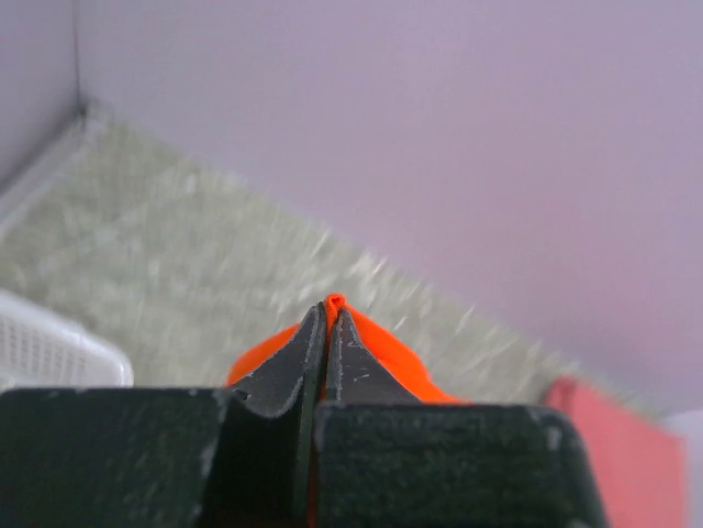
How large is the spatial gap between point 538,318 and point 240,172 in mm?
548

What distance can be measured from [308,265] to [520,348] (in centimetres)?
41.2

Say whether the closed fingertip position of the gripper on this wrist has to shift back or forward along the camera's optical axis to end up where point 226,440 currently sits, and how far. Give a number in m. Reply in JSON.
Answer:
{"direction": "back", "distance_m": 0.110}

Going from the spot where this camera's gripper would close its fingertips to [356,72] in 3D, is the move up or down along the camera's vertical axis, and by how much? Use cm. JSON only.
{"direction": "up", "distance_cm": 23.3}

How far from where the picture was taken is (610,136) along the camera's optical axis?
1.501 feet

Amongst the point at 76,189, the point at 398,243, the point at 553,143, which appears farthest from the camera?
the point at 398,243

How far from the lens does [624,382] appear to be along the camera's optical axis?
82.7 centimetres

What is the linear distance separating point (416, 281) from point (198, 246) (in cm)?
35.1

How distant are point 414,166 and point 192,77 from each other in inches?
11.89

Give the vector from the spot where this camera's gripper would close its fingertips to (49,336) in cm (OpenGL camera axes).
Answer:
(-25.7, -4.3, -22.3)

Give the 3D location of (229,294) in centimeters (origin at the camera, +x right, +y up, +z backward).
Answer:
(-15.9, -3.6, -56.5)

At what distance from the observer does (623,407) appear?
2.686 feet

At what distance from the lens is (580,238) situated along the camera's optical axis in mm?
576

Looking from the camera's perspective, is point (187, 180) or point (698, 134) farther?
point (187, 180)

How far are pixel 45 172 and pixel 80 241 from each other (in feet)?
0.352

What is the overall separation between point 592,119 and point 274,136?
38.0 centimetres

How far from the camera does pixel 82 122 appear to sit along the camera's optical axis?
1.930 ft

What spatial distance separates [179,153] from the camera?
0.623 meters

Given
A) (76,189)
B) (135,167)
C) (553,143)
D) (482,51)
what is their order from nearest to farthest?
1. (482,51)
2. (553,143)
3. (76,189)
4. (135,167)

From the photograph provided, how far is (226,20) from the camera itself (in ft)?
1.535

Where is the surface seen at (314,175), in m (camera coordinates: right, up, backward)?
(-0.050, 0.129, -0.609)

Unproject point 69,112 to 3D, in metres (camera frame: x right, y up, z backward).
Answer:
(-0.387, 0.213, -0.588)

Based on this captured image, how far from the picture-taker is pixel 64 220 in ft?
1.679

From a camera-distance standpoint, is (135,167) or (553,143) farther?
(135,167)

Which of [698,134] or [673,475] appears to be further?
[673,475]

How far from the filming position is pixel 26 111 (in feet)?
1.673

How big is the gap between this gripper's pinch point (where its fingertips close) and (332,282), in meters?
0.497
